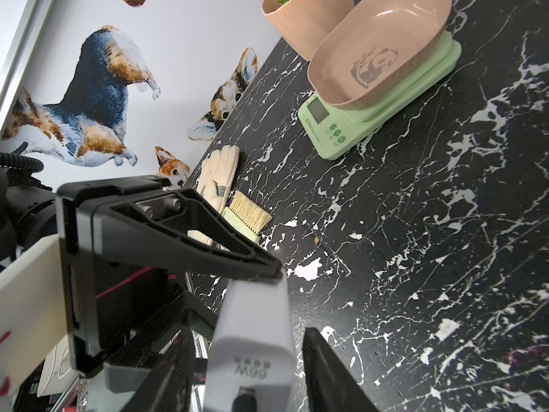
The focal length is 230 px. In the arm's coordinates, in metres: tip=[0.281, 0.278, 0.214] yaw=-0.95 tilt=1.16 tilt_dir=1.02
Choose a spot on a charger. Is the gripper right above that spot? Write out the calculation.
Charger: pixel (250, 321)
Where the gripper would land: (391, 352)
Offset right in the image ≈ 0.015 m (as if seen from straight overhead; perspective puts the point's pixel left of the landing spot)
Offset up in the image ≈ 0.004 m
Image right, in the arm's axes = (cos(yaw), sin(yaw)) = (cos(-0.95), sin(-0.95)) = (0.582, -0.813)
Image up, in the arm's axes = (-sin(yaw), cos(yaw)) = (0.813, 0.582)
Move = offset right × image right + offset up × image up = 0.015 × (0.582, -0.813) + 0.004 × (0.813, 0.582) = (0.012, -0.010) m
Target = tip + move = (0.281, 0.278) + (0.012, -0.010) = (0.293, 0.268) m
Distance to move = √(0.012² + (-0.010)²) = 0.016 m
Lined up (within 0.02 m)? 0.016 < 0.02, so yes
